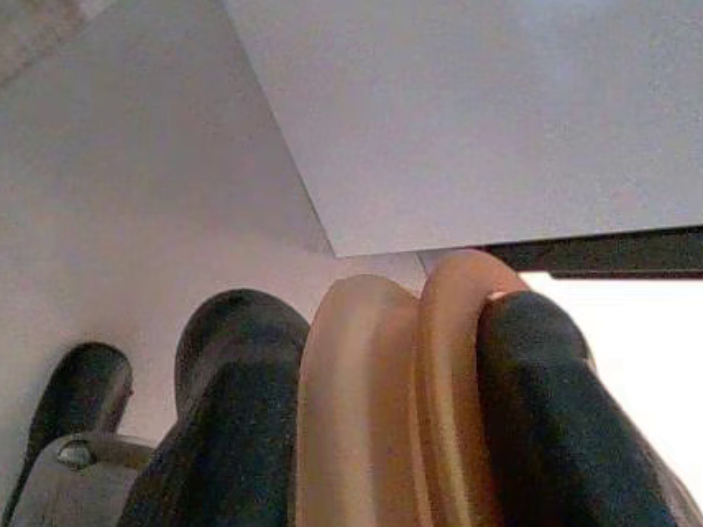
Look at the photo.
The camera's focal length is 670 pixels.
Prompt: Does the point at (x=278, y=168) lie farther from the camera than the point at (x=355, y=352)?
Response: yes

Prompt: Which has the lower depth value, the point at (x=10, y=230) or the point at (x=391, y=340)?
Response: the point at (x=391, y=340)

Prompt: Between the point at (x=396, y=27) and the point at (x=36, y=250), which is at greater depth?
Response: the point at (x=36, y=250)

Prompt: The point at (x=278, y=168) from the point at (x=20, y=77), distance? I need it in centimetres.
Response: 23.8 cm

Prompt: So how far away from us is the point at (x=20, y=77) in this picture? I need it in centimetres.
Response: 58.0 cm

